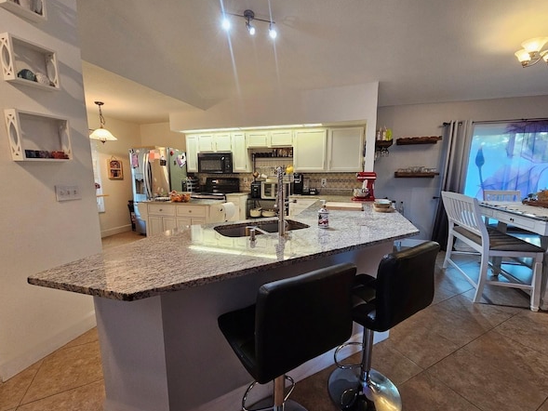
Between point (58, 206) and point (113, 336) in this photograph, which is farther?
point (58, 206)

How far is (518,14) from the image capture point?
2.39 metres

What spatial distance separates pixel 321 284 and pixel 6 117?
213 centimetres

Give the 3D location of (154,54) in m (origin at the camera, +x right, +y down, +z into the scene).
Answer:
(-1.56, -1.98, 3.25)

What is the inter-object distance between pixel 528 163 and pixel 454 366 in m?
3.88

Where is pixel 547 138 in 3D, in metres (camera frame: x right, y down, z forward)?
(4.10, -1.01, 3.65)

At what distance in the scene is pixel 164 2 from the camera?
2581 mm

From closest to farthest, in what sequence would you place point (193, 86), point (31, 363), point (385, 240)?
point (385, 240) → point (31, 363) → point (193, 86)

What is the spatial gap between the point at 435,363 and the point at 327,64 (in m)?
3.41

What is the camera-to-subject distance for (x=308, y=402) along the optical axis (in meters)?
1.38

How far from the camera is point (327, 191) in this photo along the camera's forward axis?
15.0 ft

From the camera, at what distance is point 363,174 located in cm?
288

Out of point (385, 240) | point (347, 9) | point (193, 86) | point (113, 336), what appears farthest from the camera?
point (193, 86)

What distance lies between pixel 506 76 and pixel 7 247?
5.53 metres

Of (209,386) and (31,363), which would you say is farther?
(31,363)

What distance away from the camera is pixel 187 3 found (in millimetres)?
2575

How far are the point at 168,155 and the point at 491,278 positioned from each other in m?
5.27

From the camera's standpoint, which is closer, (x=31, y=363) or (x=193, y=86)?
(x=31, y=363)

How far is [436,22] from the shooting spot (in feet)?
8.43

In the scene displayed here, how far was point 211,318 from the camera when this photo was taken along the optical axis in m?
1.19

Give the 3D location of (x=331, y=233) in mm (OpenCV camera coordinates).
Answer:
(346, 171, 1456)

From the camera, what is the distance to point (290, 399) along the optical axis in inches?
54.9

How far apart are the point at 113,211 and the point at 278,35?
4.64m
